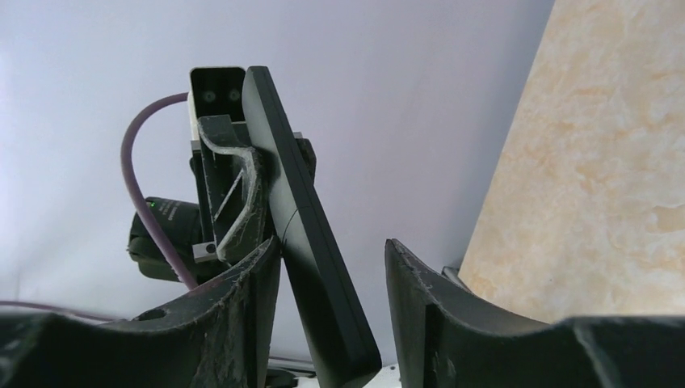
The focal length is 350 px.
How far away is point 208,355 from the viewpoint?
6.4 centimetres

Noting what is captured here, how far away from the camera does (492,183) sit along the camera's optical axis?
0.669 metres

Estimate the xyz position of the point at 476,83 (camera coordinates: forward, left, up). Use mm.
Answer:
(671, -258, 217)

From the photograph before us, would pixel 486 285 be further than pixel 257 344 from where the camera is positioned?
Yes

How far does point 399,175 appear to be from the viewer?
2.307ft

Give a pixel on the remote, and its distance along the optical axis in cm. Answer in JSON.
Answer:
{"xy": [283, 162], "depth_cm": 13.4}

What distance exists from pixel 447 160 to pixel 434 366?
2.203 ft

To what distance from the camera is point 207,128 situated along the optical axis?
22.2 cm

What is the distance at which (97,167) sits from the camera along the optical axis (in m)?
0.630

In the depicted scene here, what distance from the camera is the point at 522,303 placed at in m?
0.530

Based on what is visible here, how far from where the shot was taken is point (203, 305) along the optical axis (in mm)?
78

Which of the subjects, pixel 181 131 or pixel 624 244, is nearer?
pixel 624 244

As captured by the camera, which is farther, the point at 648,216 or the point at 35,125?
the point at 35,125

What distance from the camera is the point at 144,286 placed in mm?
700

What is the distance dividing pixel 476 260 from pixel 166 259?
22.31 inches

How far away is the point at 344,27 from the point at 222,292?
621 mm

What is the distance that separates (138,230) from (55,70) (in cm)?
50.5

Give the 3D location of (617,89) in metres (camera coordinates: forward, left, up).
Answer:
(0.447, -0.356, 0.139)
